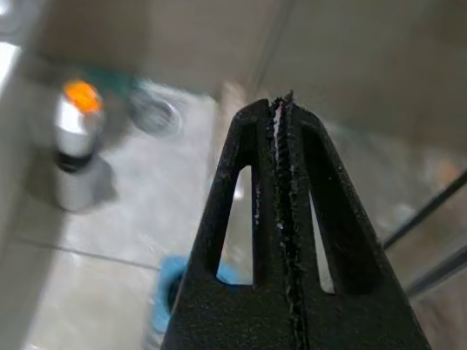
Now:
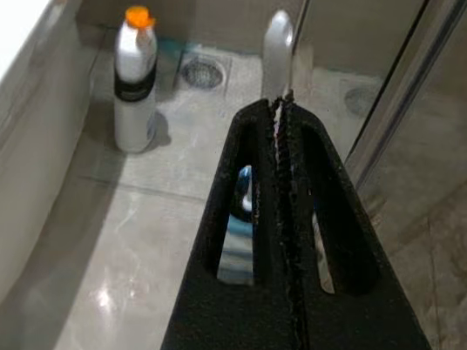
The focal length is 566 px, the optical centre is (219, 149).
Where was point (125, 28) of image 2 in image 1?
[67, 106]
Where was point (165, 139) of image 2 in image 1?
[112, 194]
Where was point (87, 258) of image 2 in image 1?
[24, 333]
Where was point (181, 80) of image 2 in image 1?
[130, 123]
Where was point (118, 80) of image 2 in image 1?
[59, 152]
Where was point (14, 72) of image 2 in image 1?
out of view
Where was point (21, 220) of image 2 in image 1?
out of view
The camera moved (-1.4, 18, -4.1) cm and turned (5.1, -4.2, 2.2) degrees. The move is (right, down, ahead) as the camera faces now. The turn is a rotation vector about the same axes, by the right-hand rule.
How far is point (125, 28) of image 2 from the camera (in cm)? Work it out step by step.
Same point in image 1: (67, 106)
Lens distortion: small
Without the rotation = (67, 106) rotated by (-5.1, 4.2, -2.2) degrees = (110, 162)
Parallax in y = 162 - 28 = 134 px
Pixels from centre = 162 - 149 = 13 px
Depth = (focal length * move down - pixels from centre * move ahead) / parallax = (566 * 18 - 13 * (-4.1)) / 134 = (10188 - (-53.3)) / 134 = 10241.3 / 134 = 76.4 cm
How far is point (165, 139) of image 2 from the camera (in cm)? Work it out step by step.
Same point in image 1: (112, 194)
Lens distortion: small
Without the rotation = (112, 194) rotated by (-5.1, 4.2, -2.2) degrees = (156, 248)
Parallax in y = 248 - 139 = 109 px
Pixels from centre = 248 - 149 = 99 px
Depth = (focal length * move down - pixels from centre * move ahead) / parallax = (566 * 18 - 99 * (-4.1)) / 109 = (10188 - (-405.9)) / 109 = 10593.9 / 109 = 97.2 cm
